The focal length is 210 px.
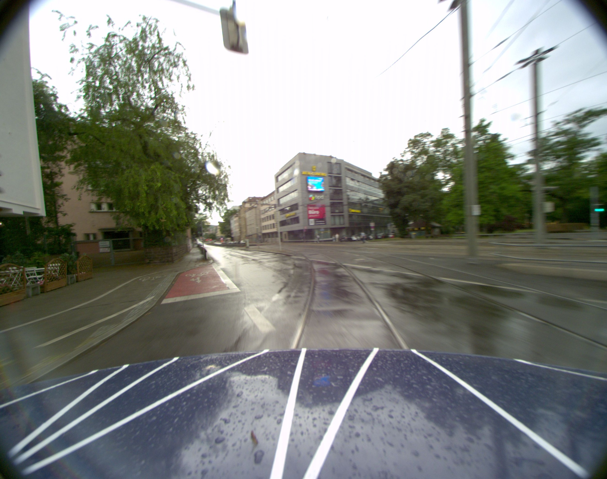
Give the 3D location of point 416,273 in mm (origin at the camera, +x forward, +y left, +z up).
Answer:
(8803, -4637, -1297)

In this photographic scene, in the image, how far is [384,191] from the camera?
106ft

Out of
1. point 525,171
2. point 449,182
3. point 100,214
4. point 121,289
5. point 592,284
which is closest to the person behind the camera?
point 592,284

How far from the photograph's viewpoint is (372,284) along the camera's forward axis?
7142 millimetres

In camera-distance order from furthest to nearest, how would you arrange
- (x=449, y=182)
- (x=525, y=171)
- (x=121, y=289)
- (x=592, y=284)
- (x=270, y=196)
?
(x=270, y=196) → (x=449, y=182) → (x=525, y=171) → (x=121, y=289) → (x=592, y=284)

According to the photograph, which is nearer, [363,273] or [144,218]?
[363,273]

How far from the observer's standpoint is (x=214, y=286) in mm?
8170

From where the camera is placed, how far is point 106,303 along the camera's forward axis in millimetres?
6218

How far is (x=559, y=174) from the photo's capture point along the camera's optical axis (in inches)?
884

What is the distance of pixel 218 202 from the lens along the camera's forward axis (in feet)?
69.0

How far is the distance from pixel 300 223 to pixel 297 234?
31.8 feet

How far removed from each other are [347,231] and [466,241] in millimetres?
51156

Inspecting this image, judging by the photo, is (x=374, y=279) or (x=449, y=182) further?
(x=449, y=182)

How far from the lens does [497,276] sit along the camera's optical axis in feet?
24.2

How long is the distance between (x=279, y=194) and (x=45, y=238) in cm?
4669

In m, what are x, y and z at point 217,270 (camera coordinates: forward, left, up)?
(12.36, 5.07, -1.68)

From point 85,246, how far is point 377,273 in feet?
127

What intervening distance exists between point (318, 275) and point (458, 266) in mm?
6354

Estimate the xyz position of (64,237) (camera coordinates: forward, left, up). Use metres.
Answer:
(14.51, 16.32, 0.29)

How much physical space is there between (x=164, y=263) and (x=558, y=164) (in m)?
40.1

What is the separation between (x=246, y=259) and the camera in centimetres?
1737

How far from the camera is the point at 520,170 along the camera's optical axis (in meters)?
27.2
